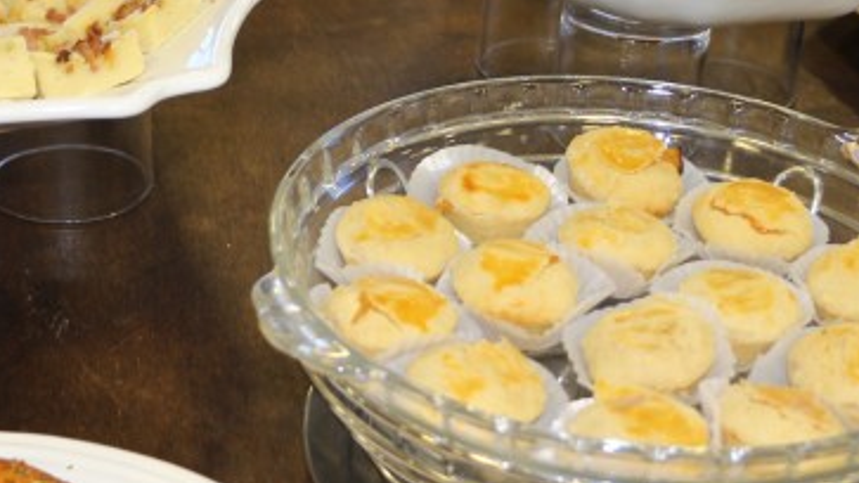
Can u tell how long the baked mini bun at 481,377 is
4.8 cm
